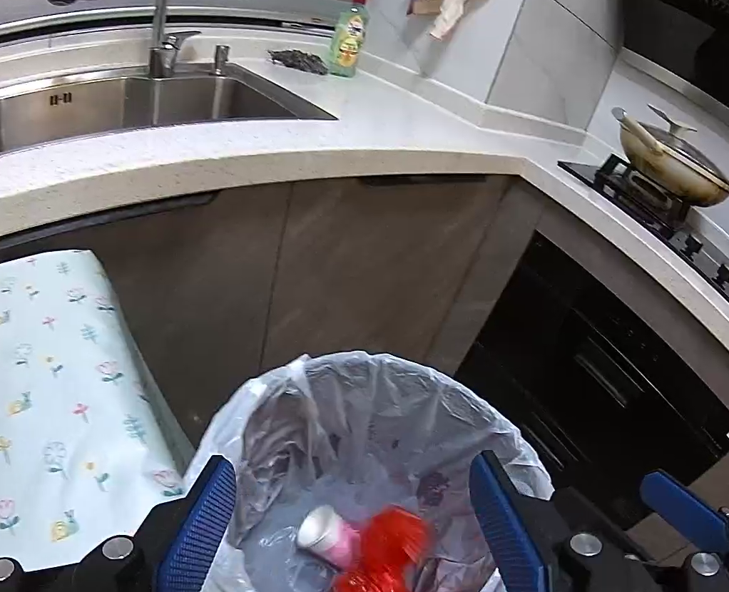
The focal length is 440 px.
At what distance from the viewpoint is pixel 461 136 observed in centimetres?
76.8

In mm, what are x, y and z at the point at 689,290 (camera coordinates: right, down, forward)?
(554, -25, 601)

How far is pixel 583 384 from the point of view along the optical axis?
32.65 inches

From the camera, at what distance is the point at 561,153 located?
992mm

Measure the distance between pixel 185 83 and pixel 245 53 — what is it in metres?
0.221

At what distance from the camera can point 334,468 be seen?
436mm

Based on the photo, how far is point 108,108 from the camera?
70.5cm

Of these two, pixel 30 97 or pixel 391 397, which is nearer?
pixel 391 397

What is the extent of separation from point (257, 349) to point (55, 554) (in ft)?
1.779

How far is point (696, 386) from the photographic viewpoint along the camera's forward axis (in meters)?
0.625

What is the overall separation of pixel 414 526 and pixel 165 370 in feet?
1.371

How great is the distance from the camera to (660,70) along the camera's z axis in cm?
92.3

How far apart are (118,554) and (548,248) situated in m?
0.887

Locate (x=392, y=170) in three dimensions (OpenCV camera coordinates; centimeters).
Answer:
(4.1, -18.1, 61.2)

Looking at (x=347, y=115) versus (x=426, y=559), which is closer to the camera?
(x=426, y=559)

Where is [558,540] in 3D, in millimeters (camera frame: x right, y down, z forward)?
(42, 50, 76)

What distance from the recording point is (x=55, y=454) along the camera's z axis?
20.9 centimetres

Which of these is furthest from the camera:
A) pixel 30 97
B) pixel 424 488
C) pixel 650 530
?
pixel 650 530

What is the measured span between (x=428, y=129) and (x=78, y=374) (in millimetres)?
666

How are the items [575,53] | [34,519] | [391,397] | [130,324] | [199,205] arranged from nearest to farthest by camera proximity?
[34,519] → [391,397] → [199,205] → [130,324] → [575,53]

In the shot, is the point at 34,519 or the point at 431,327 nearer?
the point at 34,519

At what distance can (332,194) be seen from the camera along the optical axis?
591 millimetres

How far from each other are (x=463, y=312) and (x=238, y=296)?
0.610 metres
